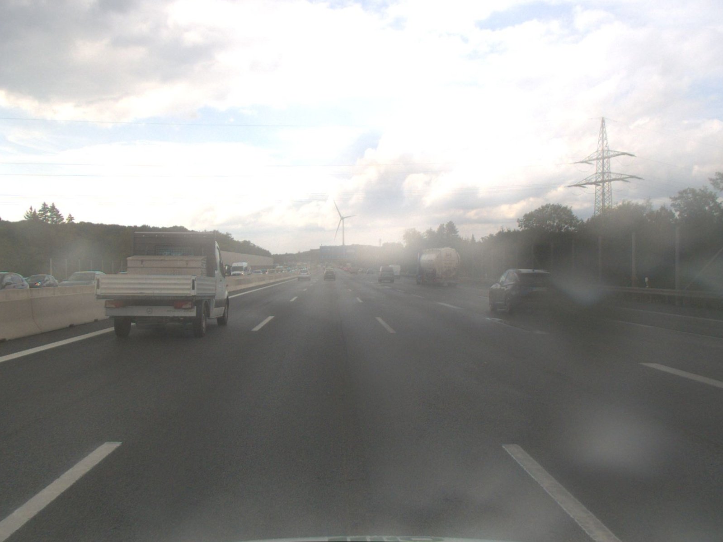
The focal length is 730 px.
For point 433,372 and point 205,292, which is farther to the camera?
point 205,292

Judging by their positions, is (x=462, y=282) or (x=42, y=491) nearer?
(x=42, y=491)

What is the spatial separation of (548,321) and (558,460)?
17.7 m

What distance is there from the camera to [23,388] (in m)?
9.47

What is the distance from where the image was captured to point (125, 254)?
52.4 ft

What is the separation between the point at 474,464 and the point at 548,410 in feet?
8.83

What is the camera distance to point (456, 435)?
22.9 feet

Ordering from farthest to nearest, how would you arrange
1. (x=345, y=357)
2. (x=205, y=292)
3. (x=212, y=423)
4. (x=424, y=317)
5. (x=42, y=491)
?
1. (x=424, y=317)
2. (x=205, y=292)
3. (x=345, y=357)
4. (x=212, y=423)
5. (x=42, y=491)

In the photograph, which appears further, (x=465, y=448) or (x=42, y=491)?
(x=465, y=448)

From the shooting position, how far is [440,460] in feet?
19.5

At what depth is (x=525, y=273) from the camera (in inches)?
979

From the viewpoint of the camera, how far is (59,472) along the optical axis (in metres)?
5.49

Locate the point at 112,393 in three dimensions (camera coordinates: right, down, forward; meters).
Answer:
(-3.05, 1.43, 8.88)

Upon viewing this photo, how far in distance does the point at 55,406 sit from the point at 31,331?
8.91 metres

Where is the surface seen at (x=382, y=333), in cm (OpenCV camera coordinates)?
(54, 149, 1849)

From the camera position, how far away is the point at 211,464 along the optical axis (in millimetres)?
5919

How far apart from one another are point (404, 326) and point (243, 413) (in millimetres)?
12964

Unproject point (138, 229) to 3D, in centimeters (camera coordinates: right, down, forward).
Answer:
(-494, -87, 1608)

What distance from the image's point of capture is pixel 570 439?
22.4 feet

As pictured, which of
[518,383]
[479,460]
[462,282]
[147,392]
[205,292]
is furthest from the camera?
[462,282]

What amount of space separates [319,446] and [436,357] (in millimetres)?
7109

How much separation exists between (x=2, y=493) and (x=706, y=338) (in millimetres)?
16875

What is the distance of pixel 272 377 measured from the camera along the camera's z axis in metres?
10.7
